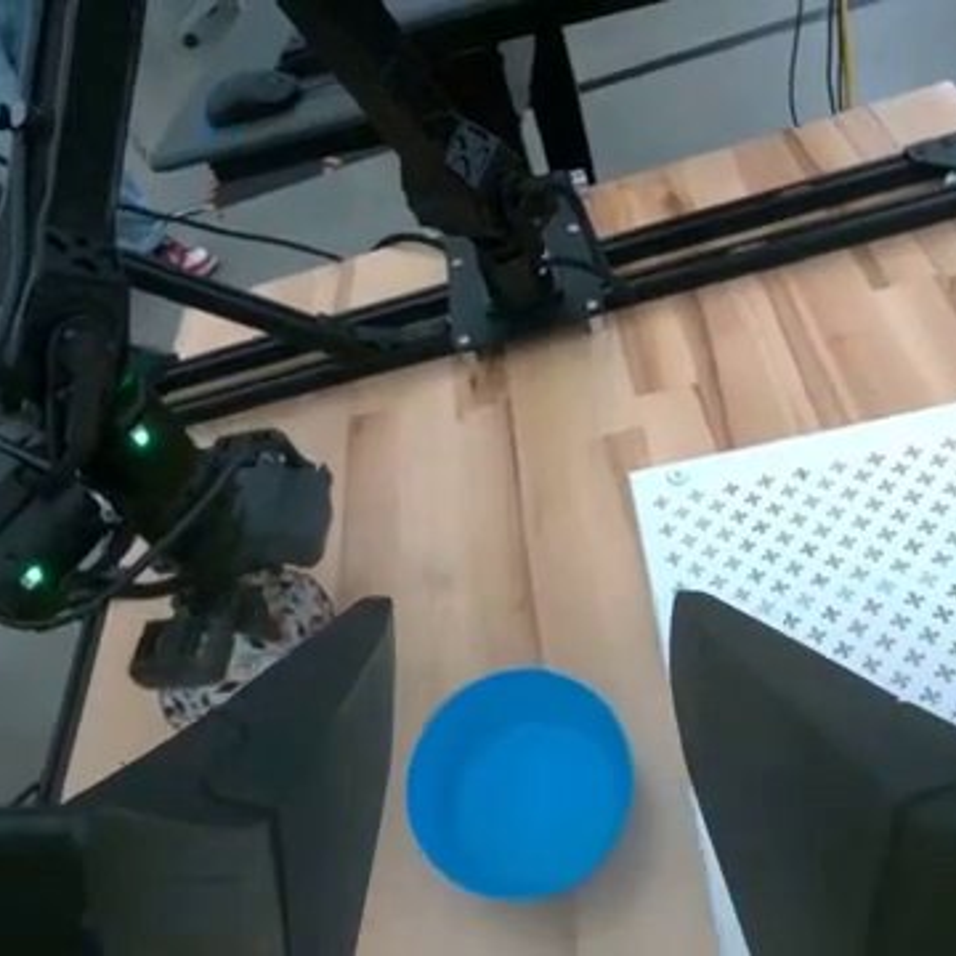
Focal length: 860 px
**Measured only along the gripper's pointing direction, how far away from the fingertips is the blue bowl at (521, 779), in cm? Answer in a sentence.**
The approach-axis offset between the TCP and the blue bowl at (521, 779) is 29.6 centimeters.

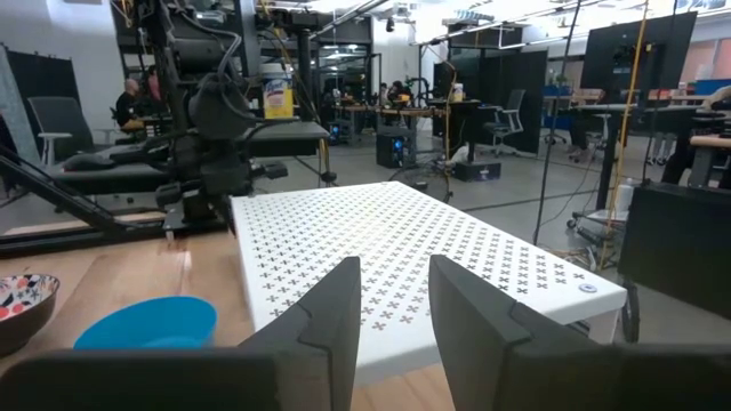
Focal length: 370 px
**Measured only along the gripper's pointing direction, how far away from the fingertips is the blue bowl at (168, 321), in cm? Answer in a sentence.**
The approach-axis offset between the TCP and the blue bowl at (168, 321) is 23.1 centimeters.

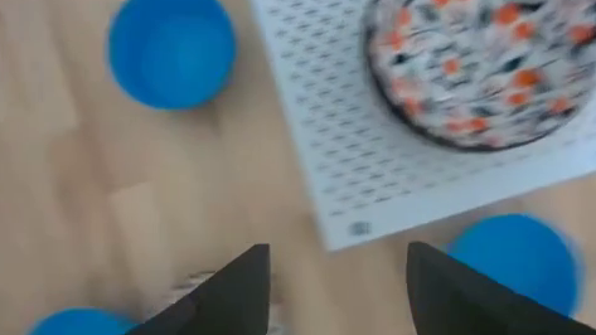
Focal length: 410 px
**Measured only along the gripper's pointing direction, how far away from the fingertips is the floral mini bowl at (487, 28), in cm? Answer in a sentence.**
The approach-axis offset between the TCP and the floral mini bowl at (487, 28) is 16.0 centimeters.

